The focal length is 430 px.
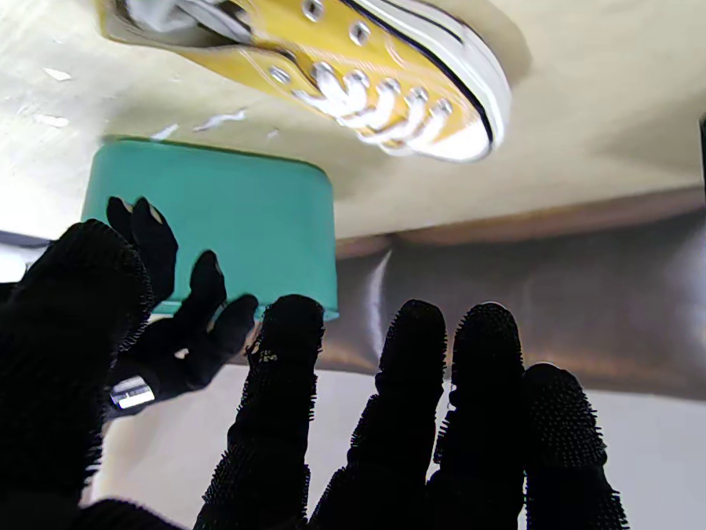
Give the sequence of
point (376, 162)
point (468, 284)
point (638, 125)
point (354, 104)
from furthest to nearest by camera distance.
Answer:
point (468, 284) > point (376, 162) > point (638, 125) > point (354, 104)

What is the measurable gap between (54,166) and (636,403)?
687 mm

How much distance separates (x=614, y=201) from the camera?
50.8 cm

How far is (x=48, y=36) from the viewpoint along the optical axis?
0.884ft

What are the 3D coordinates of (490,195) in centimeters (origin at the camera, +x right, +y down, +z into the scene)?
(16.9, -8.5, 53.2)

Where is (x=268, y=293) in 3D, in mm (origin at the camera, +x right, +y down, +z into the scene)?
(-72, 25, 367)

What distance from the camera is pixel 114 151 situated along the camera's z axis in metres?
0.382

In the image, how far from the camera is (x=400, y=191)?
539 mm

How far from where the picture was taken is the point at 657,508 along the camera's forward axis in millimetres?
418

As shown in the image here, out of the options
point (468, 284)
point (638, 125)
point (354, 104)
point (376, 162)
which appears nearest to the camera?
point (354, 104)

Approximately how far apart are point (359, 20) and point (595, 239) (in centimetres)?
44.2

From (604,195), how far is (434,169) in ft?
0.684

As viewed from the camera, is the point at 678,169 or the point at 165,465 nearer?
the point at 678,169

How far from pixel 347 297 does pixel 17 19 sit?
568 millimetres

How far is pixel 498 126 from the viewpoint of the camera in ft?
0.832

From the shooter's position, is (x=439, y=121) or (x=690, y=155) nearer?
(x=439, y=121)

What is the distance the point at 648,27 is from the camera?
0.794 ft

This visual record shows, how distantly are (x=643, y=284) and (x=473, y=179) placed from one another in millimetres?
219

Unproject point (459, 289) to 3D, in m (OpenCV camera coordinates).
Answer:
(0.155, 0.036, 0.626)

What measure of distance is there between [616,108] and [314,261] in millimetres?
270

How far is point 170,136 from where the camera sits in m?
0.393

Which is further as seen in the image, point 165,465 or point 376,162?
point 165,465

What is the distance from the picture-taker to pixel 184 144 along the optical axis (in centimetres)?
40.4
